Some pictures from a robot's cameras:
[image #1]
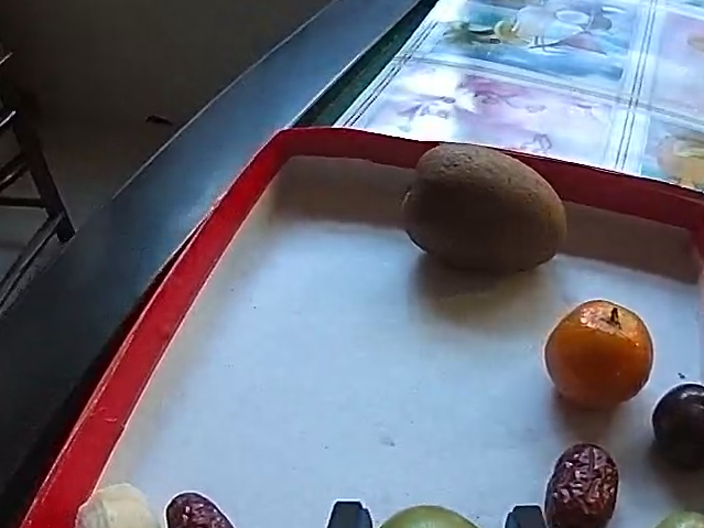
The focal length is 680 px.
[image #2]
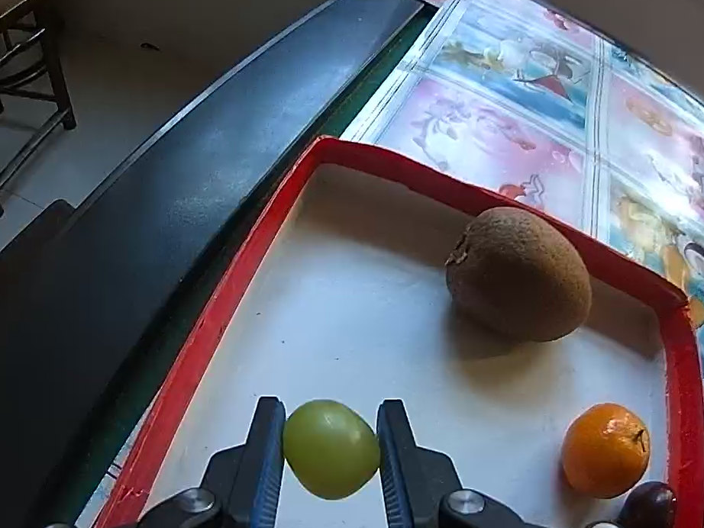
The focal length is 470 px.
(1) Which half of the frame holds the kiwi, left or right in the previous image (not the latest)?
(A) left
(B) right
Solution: B
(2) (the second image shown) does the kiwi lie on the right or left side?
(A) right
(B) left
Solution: A
